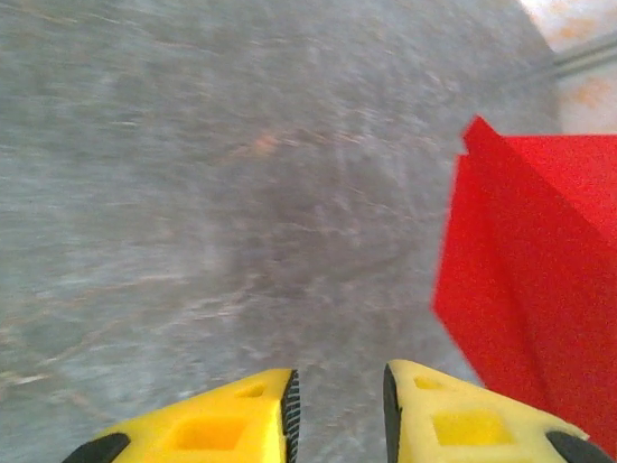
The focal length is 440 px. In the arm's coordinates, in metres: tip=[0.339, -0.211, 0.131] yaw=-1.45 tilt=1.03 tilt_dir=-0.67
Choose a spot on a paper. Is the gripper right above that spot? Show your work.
Paper: at (543, 277)
Spot straight below the gripper: (111, 353)
Gap right in the picture ≈ 0.145 m
Gap up in the picture ≈ 0.030 m
Picture right, in the arm's axes = (cos(yaw), sin(yaw)) = (cos(-1.45), sin(-1.45)) = (0.121, -0.993)
Picture up, in the arm's axes = (-sin(yaw), cos(yaw)) = (0.993, 0.121)
Move = gap right * picture right + gap up * picture up = 0.145 * (0.121, -0.993) + 0.030 * (0.993, 0.121) = (0.047, -0.140) m
Target = tip + move = (0.339, -0.211) + (0.047, -0.140) = (0.386, -0.351) m
Length of the move = sqrt(0.047^2 + (-0.140)^2) = 0.148 m
Lined up (within 0.02 m)? 0.148 >= 0.02, so no
